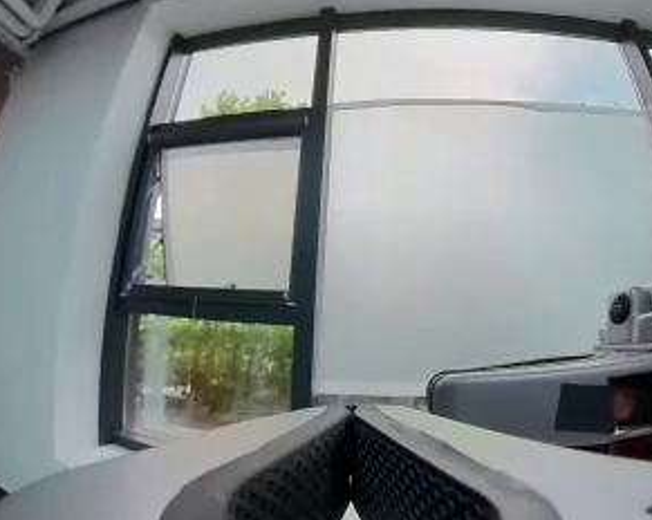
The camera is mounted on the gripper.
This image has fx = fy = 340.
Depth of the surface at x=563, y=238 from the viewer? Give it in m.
Looks like 1.169 metres.

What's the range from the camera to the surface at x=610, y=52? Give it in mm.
Roughly 1246 millimetres from the viewpoint.

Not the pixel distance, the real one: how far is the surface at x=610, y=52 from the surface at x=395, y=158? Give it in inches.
The distance is about 54.5 inches.

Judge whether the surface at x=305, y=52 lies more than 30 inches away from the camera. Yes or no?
yes

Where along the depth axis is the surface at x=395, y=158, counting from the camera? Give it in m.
Around 1.362 metres.

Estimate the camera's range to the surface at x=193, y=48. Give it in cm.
Roughly 168.0 centimetres from the viewpoint.

